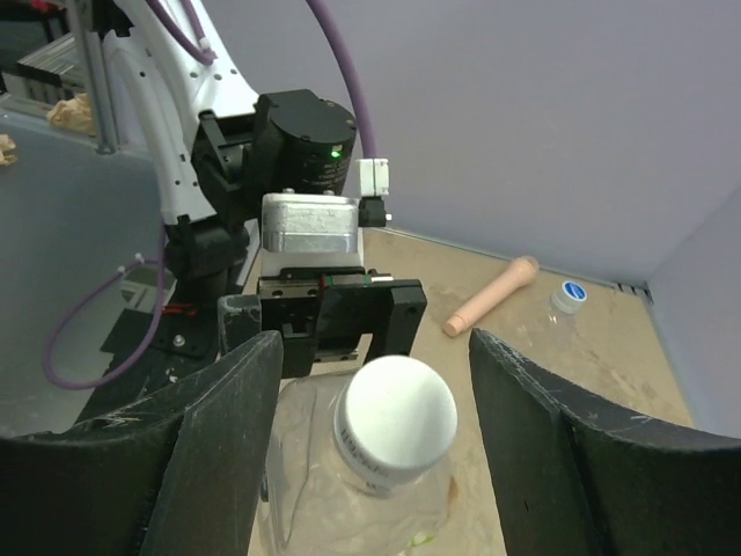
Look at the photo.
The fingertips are 15.4 in off the table.
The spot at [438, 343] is 0.0 in above the table.
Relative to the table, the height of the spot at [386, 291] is 12.5 in.
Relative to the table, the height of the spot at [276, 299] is 12.4 in.
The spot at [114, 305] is 0.0 in above the table.
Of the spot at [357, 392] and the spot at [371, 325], the spot at [357, 392] is higher.
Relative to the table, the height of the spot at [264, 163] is 13.4 in.
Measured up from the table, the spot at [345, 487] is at 13.3 in.
